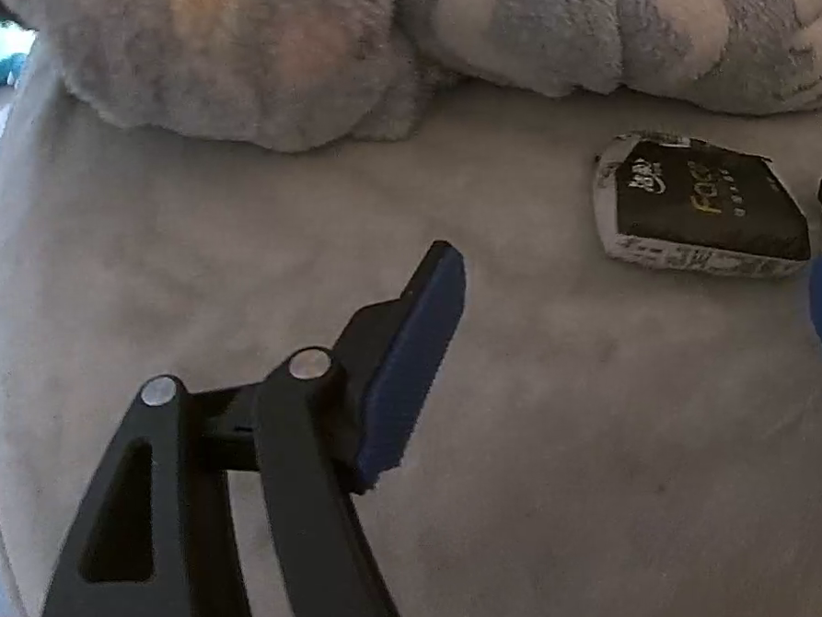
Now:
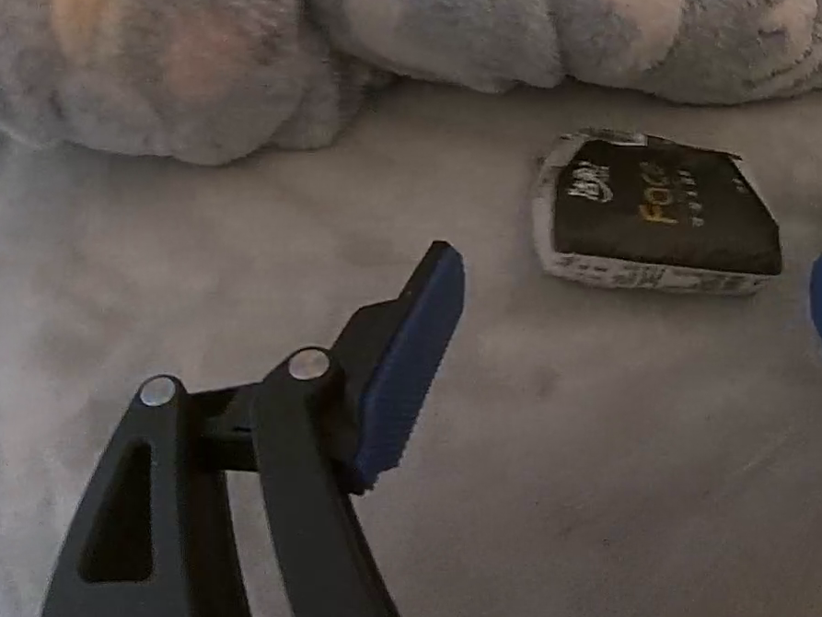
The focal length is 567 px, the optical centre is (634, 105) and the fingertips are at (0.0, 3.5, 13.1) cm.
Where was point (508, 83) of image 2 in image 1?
[571, 88]
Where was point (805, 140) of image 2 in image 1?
out of view
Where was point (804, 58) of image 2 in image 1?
out of view
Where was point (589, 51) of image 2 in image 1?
[649, 61]
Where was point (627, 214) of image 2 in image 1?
[679, 204]
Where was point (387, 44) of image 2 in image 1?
[471, 48]
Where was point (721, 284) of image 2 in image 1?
[758, 267]
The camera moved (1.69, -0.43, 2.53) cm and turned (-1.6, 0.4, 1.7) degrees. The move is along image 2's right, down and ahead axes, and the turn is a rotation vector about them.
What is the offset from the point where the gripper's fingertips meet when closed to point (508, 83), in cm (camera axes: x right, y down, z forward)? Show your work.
Same point in image 1: (571, 88)
Lens distortion: small
Corrected for the turn = (571, 88) rotated by (1.6, -0.4, -1.7) degrees = (566, 74)
Parallax in x = 566 - 508 = 58 px
Pixels from centre = 566 - 634 = -68 px
Depth = (focal length * move right - pixels from centre * move ahead) / parallax = (567 * 1.69 - (-68) * 2.53) / 58 = (958.23 - (-172.04)) / 58 = 1130.27 / 58 = 19.5 cm
Right of the camera = (x - centre x) * depth / focal length = (508 - 634) * 19.5 / 567 = -4.3 cm
Down from the camera = (y - centre y) * depth / focal length = (83 - 105) * 19.5 / 567 = -0.8 cm
From the fingertips = (right, down, depth) - fingertips = (-4.3, -0.8, 19.5) - (0.0, 3.5, 13.1) = (-4.3, -4.3, 6.4) cm
Would the fingertips close on that exact spot? no
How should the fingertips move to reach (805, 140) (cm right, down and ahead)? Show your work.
Same point in image 1: out of view, so can't triangulate
Estimated depth ~ 23.7 cm
Right of the camera ~ 7.4 cm
Down from the camera ~ 1.5 cm
From the fingertips = (right, down, depth) - fingertips = (7.4, 1.5, 23.7) - (0.0, 3.5, 13.1) = (7.4, -2.0, 10.6) cm
Would the fingertips close on that exact spot? no
